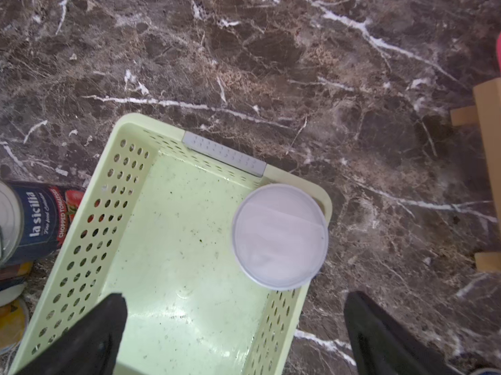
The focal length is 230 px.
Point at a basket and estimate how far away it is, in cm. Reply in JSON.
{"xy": [148, 247], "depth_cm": 27.8}
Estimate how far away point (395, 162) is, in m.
0.273
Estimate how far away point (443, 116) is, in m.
0.276
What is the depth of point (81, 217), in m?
0.202
